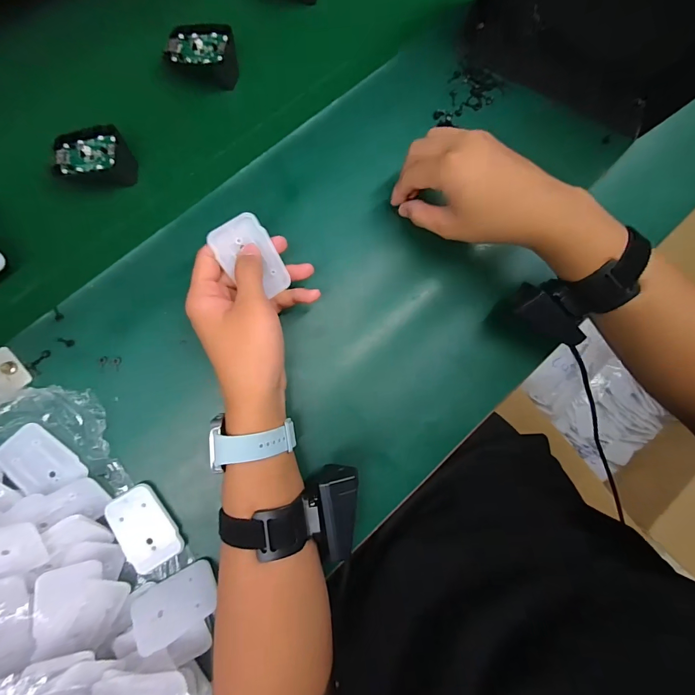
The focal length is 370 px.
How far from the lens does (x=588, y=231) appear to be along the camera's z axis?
0.291 metres

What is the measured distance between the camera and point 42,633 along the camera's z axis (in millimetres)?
287

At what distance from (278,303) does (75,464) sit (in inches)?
8.82

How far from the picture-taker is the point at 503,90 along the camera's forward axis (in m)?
0.411

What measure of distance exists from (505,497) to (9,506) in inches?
17.80

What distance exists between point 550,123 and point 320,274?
32.0cm

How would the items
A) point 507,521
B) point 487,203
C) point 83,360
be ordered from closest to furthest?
point 487,203 < point 83,360 < point 507,521

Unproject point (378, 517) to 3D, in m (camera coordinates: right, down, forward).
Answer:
(0.029, 0.162, 0.353)

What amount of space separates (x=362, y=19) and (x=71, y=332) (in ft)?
1.652

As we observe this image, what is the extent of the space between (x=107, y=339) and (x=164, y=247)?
0.099 meters

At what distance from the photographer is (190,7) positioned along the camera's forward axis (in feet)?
1.422

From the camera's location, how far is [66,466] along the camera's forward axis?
319 mm

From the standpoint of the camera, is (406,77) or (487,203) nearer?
(487,203)

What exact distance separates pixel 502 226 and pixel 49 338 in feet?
1.333

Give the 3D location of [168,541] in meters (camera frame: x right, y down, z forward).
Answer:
(-0.154, 0.168, 0.319)

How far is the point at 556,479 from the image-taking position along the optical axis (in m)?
0.467

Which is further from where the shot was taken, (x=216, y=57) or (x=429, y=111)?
(x=429, y=111)

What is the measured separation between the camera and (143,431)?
0.338 metres

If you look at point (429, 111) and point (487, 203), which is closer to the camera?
point (487, 203)

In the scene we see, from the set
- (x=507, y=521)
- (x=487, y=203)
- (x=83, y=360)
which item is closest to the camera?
(x=487, y=203)

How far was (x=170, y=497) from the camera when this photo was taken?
334 mm

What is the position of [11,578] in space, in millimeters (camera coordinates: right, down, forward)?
(-249, 171, 274)

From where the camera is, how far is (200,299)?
0.281 m
